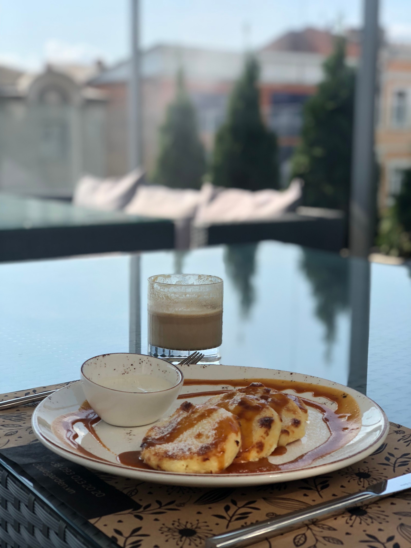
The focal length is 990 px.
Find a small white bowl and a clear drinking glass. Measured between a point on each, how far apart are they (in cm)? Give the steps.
Small white bowl: pixel (124, 400), depth ~ 79.8 cm
Clear drinking glass: pixel (185, 315), depth ~ 99.6 cm
Difference in the image plane ~ 7.5 cm
Depth difference = 99.6 - 79.8 = 19.8 cm
Straight-line distance = sqrt(difference in the image plane**2 + depth difference**2) = sqrt(7.5**2 + 19.8**2) = 21.2 cm
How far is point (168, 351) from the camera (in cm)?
101.6
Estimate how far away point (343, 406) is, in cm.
85.3
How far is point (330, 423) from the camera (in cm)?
82.6
